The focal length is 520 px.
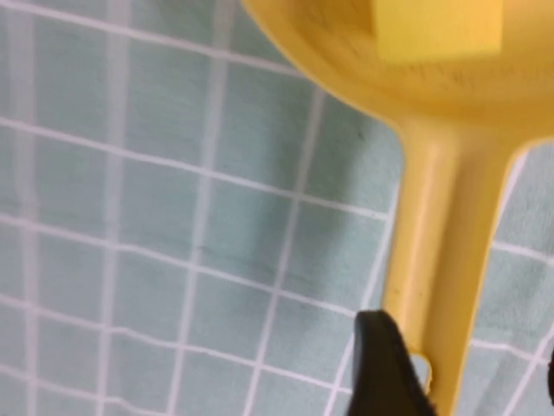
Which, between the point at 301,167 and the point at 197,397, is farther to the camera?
the point at 197,397

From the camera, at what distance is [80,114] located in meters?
0.22

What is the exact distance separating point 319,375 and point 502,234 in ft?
0.36

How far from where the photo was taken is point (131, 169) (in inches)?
8.90

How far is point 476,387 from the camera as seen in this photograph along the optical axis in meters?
0.25

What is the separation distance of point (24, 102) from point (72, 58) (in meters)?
0.03

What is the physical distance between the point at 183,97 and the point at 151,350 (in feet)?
0.43

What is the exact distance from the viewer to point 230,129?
8.34 inches

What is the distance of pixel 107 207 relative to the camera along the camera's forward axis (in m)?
0.24

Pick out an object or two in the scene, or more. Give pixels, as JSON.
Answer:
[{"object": "dustpan handle", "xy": [441, 243]}]

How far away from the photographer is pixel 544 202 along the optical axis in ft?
0.68

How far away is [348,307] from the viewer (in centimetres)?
23.8

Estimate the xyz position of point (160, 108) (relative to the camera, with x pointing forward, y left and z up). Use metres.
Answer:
(0.213, 0.046, 0.043)

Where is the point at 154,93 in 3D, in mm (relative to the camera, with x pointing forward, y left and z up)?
(210, 48, 49)

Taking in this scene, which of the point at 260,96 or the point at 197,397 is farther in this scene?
the point at 197,397

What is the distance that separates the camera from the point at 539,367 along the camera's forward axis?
24.2cm

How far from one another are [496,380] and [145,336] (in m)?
0.17

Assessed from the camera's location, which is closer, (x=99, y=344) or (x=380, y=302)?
(x=380, y=302)
